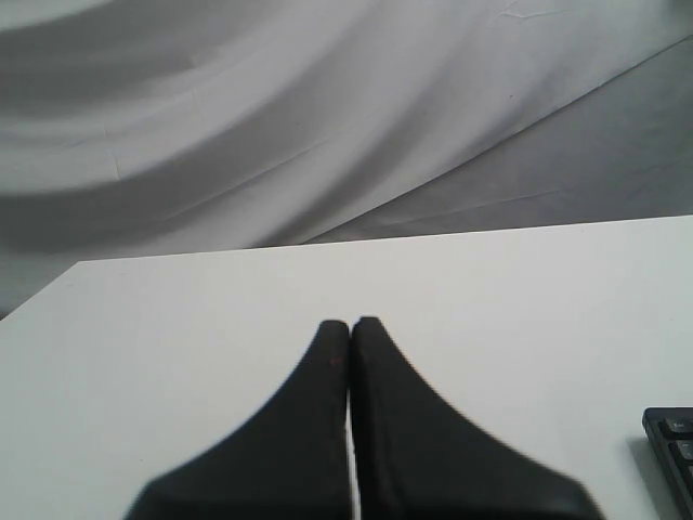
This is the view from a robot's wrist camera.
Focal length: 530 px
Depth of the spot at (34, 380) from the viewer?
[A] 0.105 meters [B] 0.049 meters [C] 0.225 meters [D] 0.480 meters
D

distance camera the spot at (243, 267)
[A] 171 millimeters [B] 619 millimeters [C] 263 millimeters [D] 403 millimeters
B

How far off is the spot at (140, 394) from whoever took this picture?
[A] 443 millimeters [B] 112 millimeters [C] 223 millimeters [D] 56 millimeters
A

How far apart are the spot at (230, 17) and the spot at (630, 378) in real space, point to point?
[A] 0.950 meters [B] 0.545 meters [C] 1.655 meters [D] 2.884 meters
A

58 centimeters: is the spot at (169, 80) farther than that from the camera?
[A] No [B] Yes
B

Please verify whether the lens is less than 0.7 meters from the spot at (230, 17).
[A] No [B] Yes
A

